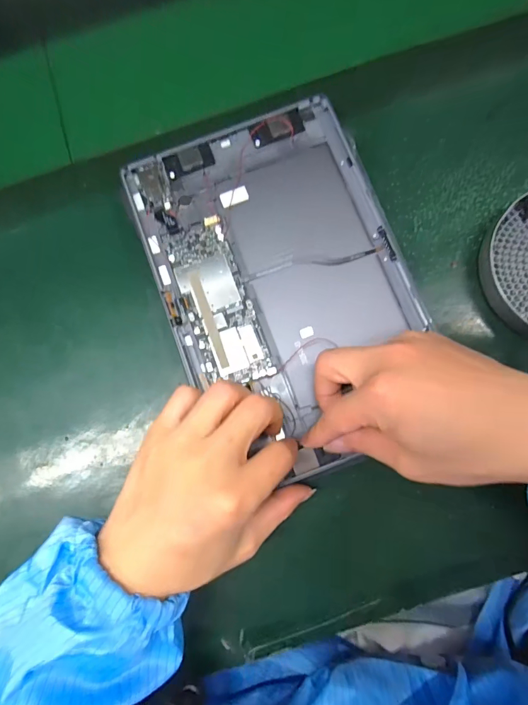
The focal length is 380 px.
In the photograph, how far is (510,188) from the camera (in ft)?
0.947

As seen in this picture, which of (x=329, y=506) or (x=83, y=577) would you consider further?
(x=329, y=506)

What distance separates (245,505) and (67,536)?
0.329 feet

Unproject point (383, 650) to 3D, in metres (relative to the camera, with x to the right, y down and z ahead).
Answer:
(0.108, 0.269, 0.343)

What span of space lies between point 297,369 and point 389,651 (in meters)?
0.284

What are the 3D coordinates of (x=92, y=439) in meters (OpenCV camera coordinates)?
(-0.126, 0.064, 0.278)

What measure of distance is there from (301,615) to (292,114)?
0.357 meters

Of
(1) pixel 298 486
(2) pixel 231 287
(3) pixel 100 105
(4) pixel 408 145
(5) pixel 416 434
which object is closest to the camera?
(5) pixel 416 434

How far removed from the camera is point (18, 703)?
6.62 inches

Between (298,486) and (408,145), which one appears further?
(408,145)

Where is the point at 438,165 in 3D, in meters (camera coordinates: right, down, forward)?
(0.136, -0.146, 0.296)

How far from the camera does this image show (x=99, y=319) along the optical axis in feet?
0.948

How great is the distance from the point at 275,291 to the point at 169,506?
159 mm

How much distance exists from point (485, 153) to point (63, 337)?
35.4 cm

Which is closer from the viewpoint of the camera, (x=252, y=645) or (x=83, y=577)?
(x=83, y=577)

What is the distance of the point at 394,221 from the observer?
29.0 cm

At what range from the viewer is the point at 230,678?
38.8 cm

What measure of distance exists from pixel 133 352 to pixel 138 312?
0.030 meters

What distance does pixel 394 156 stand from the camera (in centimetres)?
29.7

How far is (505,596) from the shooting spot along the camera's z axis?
1.276 ft

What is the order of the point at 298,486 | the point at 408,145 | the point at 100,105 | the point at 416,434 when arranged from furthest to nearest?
the point at 100,105
the point at 408,145
the point at 298,486
the point at 416,434

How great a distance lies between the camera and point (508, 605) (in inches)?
15.20

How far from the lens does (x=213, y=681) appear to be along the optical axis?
0.400 meters
